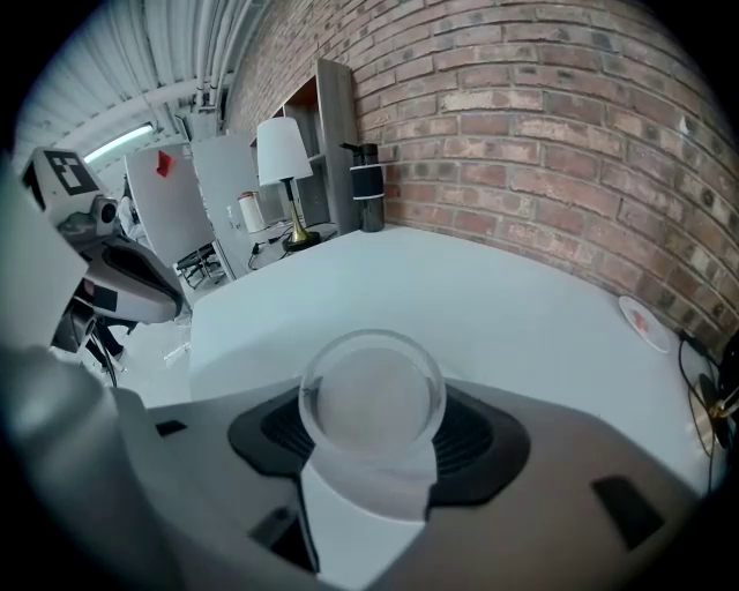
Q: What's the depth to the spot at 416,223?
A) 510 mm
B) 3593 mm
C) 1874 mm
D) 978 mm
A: A) 510 mm
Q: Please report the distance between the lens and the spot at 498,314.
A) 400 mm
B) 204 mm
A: B) 204 mm
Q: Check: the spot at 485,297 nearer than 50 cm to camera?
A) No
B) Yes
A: B) Yes
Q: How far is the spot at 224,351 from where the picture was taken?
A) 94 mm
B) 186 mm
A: B) 186 mm
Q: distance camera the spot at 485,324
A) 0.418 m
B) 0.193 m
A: B) 0.193 m
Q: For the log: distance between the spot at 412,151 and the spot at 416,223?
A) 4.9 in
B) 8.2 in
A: B) 8.2 in
